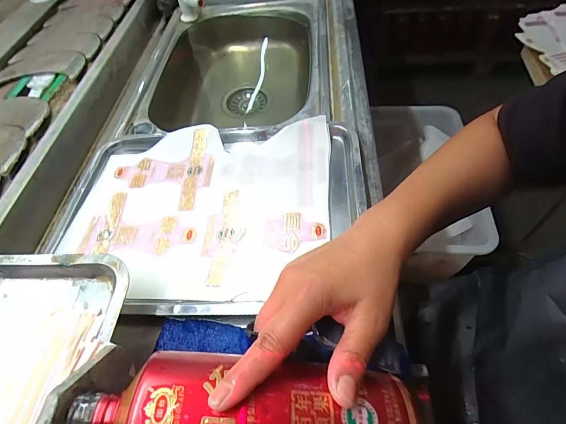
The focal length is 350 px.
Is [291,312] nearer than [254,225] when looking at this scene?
Yes

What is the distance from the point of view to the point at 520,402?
228 mm

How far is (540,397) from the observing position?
0.21 metres

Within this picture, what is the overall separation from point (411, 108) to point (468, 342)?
1007 millimetres

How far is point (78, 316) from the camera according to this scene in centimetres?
32.0

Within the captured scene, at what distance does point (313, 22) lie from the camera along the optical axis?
741 millimetres

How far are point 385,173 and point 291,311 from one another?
127.4cm

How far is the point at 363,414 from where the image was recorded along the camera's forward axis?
198 mm

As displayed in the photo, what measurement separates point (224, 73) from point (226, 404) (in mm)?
794

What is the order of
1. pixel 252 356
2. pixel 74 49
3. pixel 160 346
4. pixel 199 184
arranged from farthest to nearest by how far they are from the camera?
pixel 74 49
pixel 199 184
pixel 160 346
pixel 252 356

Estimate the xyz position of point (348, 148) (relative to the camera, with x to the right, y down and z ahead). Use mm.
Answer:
(90, -88, 480)

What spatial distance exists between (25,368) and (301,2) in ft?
2.74

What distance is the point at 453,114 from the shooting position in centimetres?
117.1

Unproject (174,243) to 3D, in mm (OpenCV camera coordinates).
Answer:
(-131, 38, 418)

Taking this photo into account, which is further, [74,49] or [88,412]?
[74,49]

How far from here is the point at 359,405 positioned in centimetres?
20.2

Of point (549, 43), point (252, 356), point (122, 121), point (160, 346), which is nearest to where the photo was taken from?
point (252, 356)

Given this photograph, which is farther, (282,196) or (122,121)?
(122,121)

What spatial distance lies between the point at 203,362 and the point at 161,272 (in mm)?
189

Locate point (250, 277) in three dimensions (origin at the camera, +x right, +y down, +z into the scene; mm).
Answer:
(-35, 72, 374)

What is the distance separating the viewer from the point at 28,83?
2.232ft

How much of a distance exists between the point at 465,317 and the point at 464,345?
0.094 ft

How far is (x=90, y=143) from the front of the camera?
602 mm
